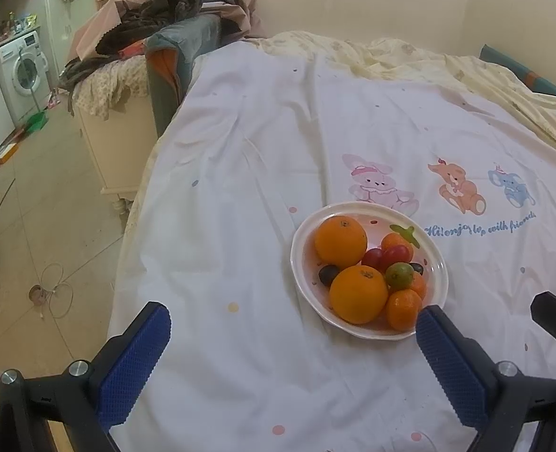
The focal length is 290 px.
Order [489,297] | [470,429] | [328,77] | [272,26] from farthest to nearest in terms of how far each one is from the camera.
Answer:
[272,26] → [328,77] → [489,297] → [470,429]

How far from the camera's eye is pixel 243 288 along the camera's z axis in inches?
11.60

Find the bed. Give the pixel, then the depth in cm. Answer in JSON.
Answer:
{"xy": [243, 213], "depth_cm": 37.3}

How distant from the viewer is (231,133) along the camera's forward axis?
1.623 feet

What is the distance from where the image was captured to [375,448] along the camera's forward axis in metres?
0.188

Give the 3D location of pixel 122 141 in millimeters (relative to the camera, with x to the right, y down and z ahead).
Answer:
(-486, -260, 786)

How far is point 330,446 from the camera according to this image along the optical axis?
0.192m

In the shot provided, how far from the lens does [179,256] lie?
0.311m

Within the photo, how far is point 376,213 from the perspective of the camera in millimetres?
389

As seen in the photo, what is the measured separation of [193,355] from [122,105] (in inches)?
29.24

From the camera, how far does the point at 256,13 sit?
3.878ft

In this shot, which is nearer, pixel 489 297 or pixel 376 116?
pixel 489 297

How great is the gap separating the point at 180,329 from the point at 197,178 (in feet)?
0.677

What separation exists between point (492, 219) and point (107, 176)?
109.6 cm

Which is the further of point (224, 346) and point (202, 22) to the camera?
point (202, 22)

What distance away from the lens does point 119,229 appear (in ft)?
3.218

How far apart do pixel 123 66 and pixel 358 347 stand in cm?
81.2

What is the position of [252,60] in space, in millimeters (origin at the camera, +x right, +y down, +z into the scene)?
(-71, -436, 680)
